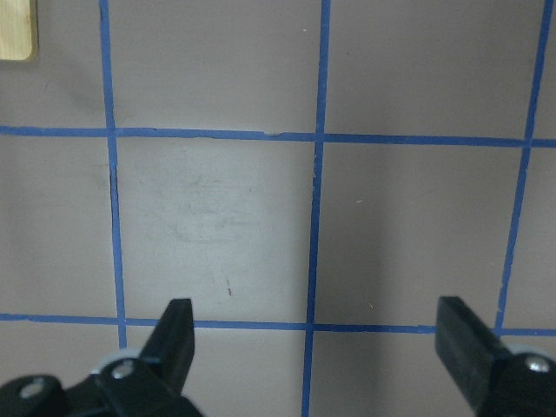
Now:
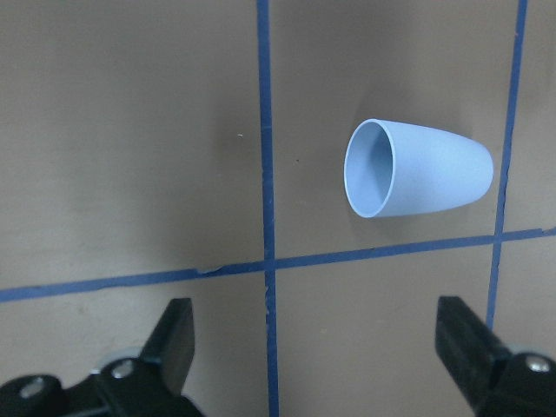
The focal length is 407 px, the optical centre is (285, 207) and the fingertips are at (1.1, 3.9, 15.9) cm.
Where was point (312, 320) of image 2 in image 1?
[350, 189]
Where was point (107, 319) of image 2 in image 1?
[197, 159]
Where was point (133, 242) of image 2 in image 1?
[219, 105]
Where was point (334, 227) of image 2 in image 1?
[375, 112]
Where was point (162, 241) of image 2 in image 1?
[240, 106]
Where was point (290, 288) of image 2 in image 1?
[335, 159]
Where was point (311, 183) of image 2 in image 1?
[358, 74]
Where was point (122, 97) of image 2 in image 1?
out of view
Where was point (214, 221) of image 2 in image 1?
[279, 96]
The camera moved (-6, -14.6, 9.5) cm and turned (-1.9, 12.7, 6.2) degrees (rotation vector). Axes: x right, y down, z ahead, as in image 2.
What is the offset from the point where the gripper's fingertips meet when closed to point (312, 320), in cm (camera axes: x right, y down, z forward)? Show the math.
Match in image 1: (350, 189)
Lens distortion: small
Without the rotation = (350, 189) rotated by (1.9, -12.7, -6.2) degrees = (256, 174)
Disparity in y = 174 − 320 = -146 px
Pixels from centre = 174 − 207 = -33 px
Depth = (focal length × move down − pixels from centre × move ahead) ÷ disparity = (407 × (-14.6) − (-33) × 9.5) ÷ (-146) = (-5942.2 − (-313.5)) ÷ (-146) = -5628.7 ÷ (-146) = 38.6 cm
Right of the camera = (x − centre x) × depth ÷ focal length = (312 − 285) × 38.6 ÷ 407 = 2.6 cm
Down from the camera = (y − centre y) × depth ÷ focal length = (320 − 207) × 38.6 ÷ 407 = 10.7 cm
From the fingertips = (right, down, depth) − fingertips = (2.6, 10.7, 38.6) − (1.1, 3.9, 15.9) = (1.5, 6.8, 22.7) cm
Between the fingers? no
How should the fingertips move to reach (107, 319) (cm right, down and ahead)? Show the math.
Match in image 1: (197, 159)
Lens distortion: small
Without the rotation = (197, 159) rotated by (1.9, -12.7, -6.2) degrees = (90, 157)
Disparity in y = 157 − 319 = -162 px
Pixels from centre = 157 − 207 = -50 px
Depth = (focal length × move down − pixels from centre × move ahead) ÷ disparity = (407 × (-14.6) − (-50) × 9.5) ÷ (-162) = (-5942.2 − (-475)) ÷ (-162) = -5467.2 ÷ (-162) = 33.7 cm
Right of the camera = (x − centre x) × depth ÷ focal length = (107 − 285) × 33.7 ÷ 407 = -14.7 cm
Down from the camera = (y − centre y) × depth ÷ focal length = (319 − 207) × 33.7 ÷ 407 = 9.3 cm
From the fingertips = (right, down, depth) − fingertips = (-14.7, 9.3, 33.7) − (1.1, 3.9, 15.9) = (-15.8, 5.4, 17.8) cm
Between the fingers? no
